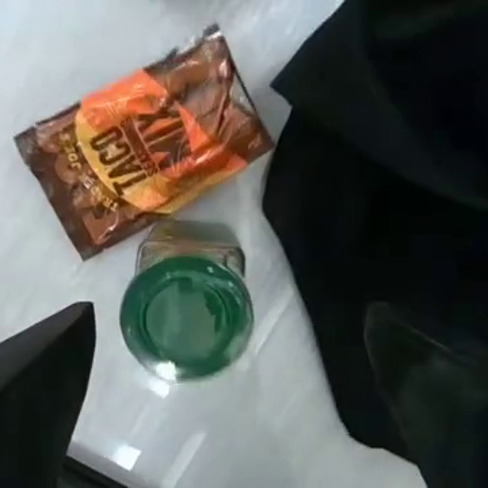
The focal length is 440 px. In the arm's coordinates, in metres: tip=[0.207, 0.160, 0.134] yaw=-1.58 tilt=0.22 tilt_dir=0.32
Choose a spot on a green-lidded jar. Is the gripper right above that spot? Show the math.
Green-lidded jar: at (187, 304)
Spot straight below the gripper: (234, 289)
Gap right in the image ≈ -0.015 m
Gap up in the image ≈ -0.005 m
Image right, in the arm's axes = (cos(yaw), sin(yaw)) = (cos(-1.58), sin(-1.58)) = (-0.009, -1.000)
Image up, in the arm's axes = (-sin(yaw), cos(yaw)) = (1.000, -0.009)
Move = gap right · image right + gap up · image up = -0.015 · (-0.009, -1.000) + (-0.005) · (1.000, -0.009) = (-0.005, 0.015) m
New position = tip + move = (0.207, 0.160) + (-0.005, 0.015) = (0.202, 0.175) m
Distance to move = √((-0.005)² + 0.015²) = 0.016 m
Lined up (within 0.02 m)? 0.016 < 0.02, so yes
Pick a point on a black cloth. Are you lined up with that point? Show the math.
Black cloth: at (446, 190)
Spot straight below the gripper: (234, 289)
Gap right in the image ≈ 0.080 m
Gap up in the image ≈ 0.033 m
Image right, in the arm's axes = (cos(yaw), sin(yaw)) = (cos(-1.58), sin(-1.58)) = (-0.009, -1.000)
Image up, in the arm's axes = (-sin(yaw), cos(yaw)) = (1.000, -0.009)
Move = gap right · image right + gap up · image up = 0.080 · (-0.009, -1.000) + 0.033 · (1.000, -0.009) = (0.032, -0.080) m
New position = tip + move = (0.207, 0.160) + (0.032, -0.080) = (0.239, 0.080) m
Distance to move = √(0.032² + (-0.080)²) = 0.086 m
Lined up (within 0.02 m)? 0.086 ≥ 0.02, so no
